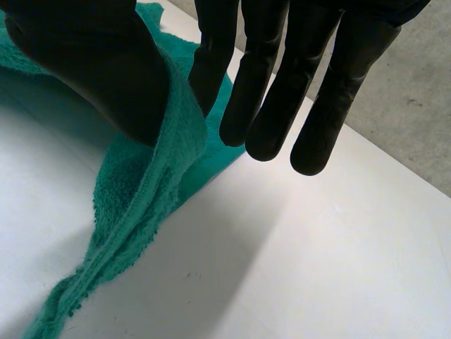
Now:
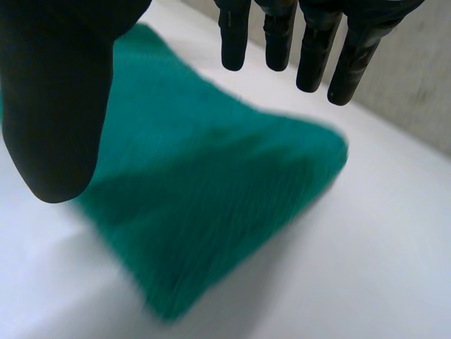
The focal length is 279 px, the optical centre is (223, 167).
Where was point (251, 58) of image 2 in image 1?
[167, 18]
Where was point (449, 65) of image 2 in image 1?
[334, 34]
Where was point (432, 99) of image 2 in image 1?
[323, 63]
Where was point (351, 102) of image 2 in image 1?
hidden
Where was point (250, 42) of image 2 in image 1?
[168, 1]
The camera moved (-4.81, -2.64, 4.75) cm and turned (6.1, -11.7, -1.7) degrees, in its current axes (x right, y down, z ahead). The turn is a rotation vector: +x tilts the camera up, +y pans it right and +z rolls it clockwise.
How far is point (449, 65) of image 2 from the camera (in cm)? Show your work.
Same point in image 1: (334, 34)
Lens distortion: small
Without the rotation = (334, 34) rotated by (-6.1, 11.7, 1.7) degrees = (404, 61)
Shift in x = 404 - 449 = -45 px
Pixels from centre = 404 - 223 = 181 px
Depth = (focal length * move right - pixels from centre * move ahead) / shift = (279 * (-4.81) - 181 * 4.75) / (-45) = (-1341.99 - 859.75) / (-45) = -2201.74 / (-45) = 48.9 cm
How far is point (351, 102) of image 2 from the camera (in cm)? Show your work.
Same point in image 1: hidden, so can't triangulate
Estimated depth: about 59.2 cm
